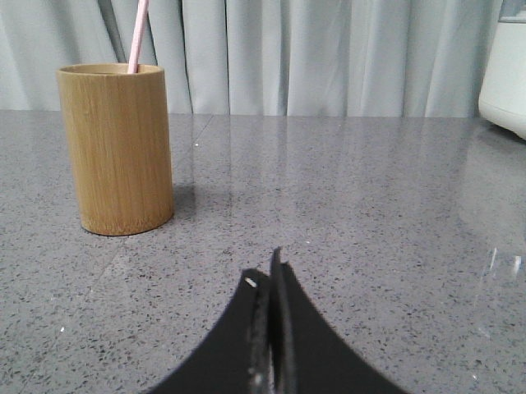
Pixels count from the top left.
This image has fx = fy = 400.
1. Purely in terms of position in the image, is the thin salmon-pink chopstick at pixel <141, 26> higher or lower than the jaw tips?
higher
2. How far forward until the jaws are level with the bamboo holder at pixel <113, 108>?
roughly 20.0cm
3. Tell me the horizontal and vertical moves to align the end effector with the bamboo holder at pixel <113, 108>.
left 11.2cm and up 2.0cm
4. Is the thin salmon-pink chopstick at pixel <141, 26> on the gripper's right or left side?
left
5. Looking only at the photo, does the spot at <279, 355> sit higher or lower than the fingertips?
lower
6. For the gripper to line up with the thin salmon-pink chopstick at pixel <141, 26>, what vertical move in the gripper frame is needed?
up 7.8cm
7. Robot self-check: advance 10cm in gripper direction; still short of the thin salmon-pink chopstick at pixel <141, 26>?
yes
